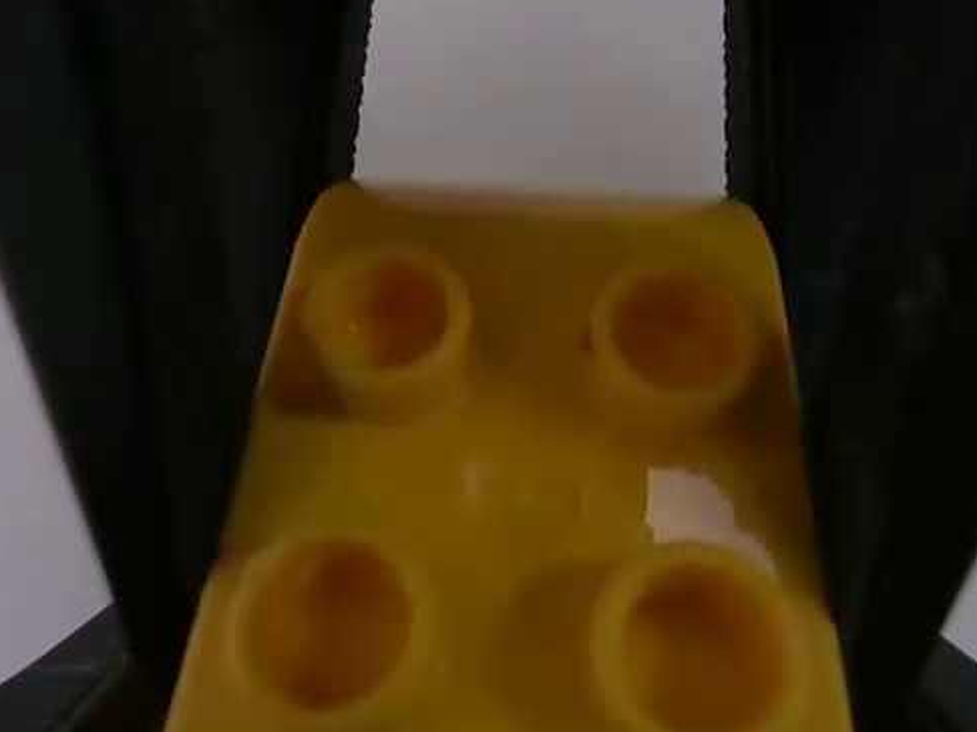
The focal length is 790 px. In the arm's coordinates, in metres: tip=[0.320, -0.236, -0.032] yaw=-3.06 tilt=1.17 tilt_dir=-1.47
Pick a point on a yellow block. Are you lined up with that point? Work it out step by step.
Yellow block: pixel (513, 461)
Going straight down, the gripper lands at: (497, 561)
Offset right in the picture ≈ 0.003 m
Offset up in the picture ≈ -0.008 m, ignoring height (the point only appears above the landing spot because of the viewpoint)
Picture right, in the arm's axes = (cos(yaw), sin(yaw)) = (cos(-3.06), sin(-3.06)) = (-0.997, -0.082)
Picture up, in the arm's axes = (-sin(yaw), cos(yaw)) = (0.082, -0.997)
Move = offset right × picture right + offset up × picture up = 0.003 × (-0.997, -0.082) + (-0.008) × (0.082, -0.997) = (-0.004, 0.008) m
Target = tip + move = (0.320, -0.236) + (-0.004, 0.008) = (0.316, -0.228) m
Distance to move = √((-0.004)² + 0.008²) = 0.009 m
Lined up (within 0.02 m)? 0.009 < 0.02, so yes
